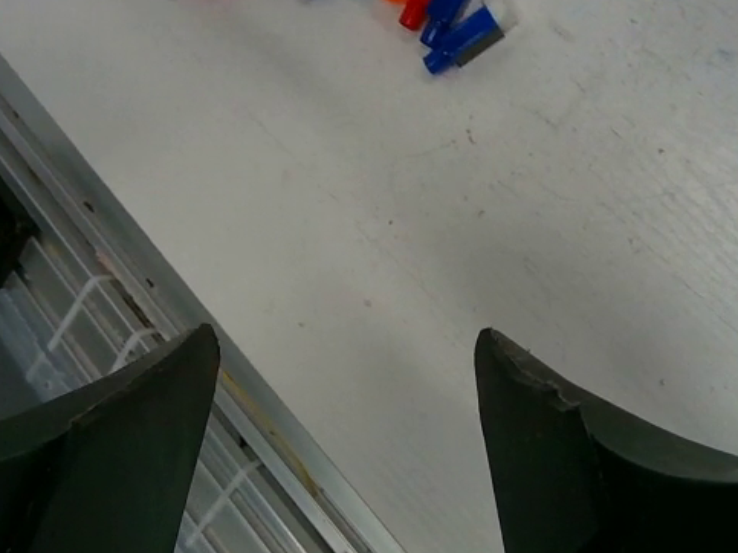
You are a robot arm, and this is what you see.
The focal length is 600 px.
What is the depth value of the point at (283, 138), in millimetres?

Maybe 296 millimetres.

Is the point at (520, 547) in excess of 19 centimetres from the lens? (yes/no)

No.

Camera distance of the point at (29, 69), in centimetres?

Roughly 38 centimetres.

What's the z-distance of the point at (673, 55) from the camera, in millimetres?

Around 219 millimetres.

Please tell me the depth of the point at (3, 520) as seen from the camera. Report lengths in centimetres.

That's 6 centimetres.

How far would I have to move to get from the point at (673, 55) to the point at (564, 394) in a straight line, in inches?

About 7 inches.

